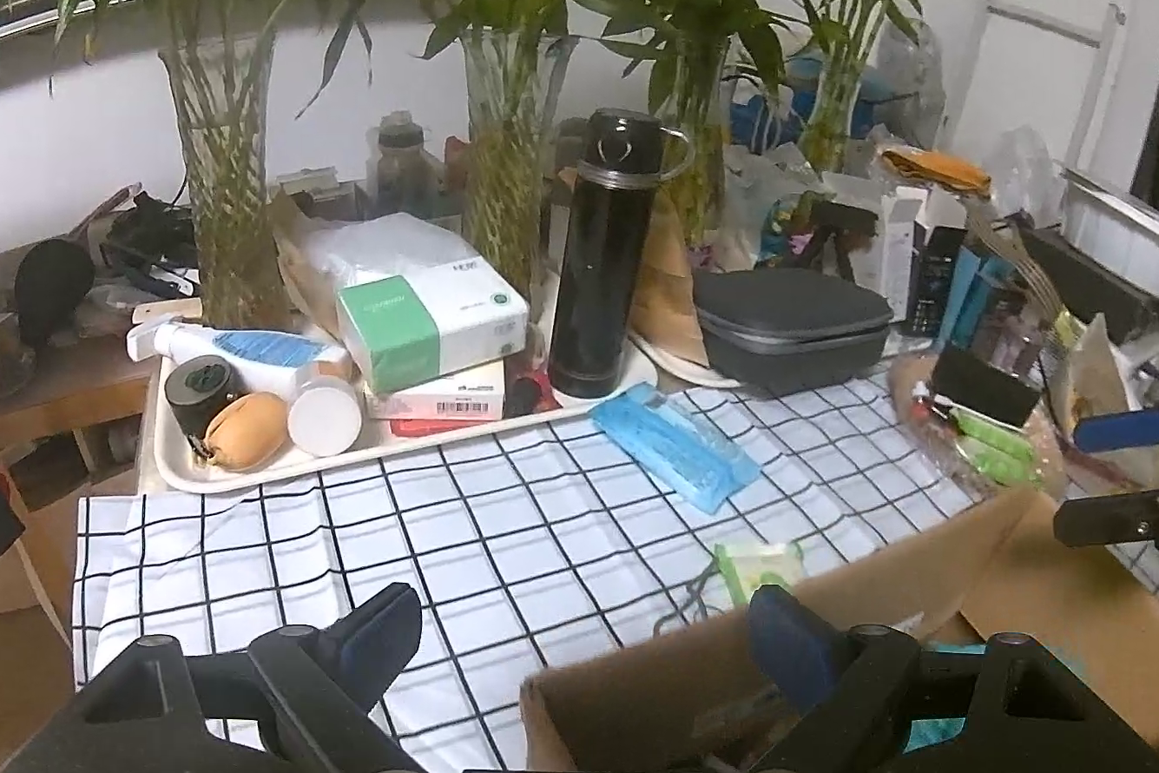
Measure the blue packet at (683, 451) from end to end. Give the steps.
Real size ≈ 12.4 cm
Edges: (617, 396), (734, 493)
Size in the image = sqrt((734 - 617)^2 + (493 - 396)^2) = 152 px
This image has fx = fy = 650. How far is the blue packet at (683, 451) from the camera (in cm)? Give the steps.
Distance = focal length * real size / size in the image = 650 * 12.4 / 152 = 53.0 cm
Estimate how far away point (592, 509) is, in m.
0.452
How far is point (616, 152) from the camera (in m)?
0.431
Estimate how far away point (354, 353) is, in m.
0.469
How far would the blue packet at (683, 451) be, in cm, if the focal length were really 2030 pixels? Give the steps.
Distance = focal length * real size / size in the image = 2030 * 12.4 / 152 = 165.6 cm
